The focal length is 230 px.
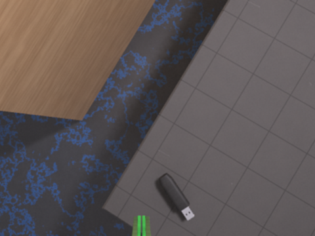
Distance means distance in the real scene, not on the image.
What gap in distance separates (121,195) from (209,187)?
91 millimetres

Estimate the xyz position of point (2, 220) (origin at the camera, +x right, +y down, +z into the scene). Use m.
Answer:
(-0.576, 0.381, 0.824)

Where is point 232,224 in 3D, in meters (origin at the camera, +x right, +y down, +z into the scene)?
(0.076, 0.108, 0.242)

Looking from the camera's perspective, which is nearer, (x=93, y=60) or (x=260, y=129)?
(x=260, y=129)

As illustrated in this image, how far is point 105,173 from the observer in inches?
33.13

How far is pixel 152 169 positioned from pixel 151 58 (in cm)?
68.2

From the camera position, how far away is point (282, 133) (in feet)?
0.813

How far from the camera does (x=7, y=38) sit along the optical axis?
1.028ft

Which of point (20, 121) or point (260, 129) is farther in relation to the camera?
point (20, 121)

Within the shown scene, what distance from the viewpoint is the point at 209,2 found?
881 mm

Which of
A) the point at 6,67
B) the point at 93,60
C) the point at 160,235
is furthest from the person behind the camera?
the point at 93,60

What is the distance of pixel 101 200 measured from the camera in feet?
2.744

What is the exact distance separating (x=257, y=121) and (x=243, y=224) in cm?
10.6

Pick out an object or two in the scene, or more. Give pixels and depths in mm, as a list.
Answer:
- plug [176, 195]: 230 mm

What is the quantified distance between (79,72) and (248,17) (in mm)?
457

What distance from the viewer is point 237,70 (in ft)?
0.819

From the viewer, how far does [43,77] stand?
453 millimetres

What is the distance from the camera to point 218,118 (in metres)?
0.247
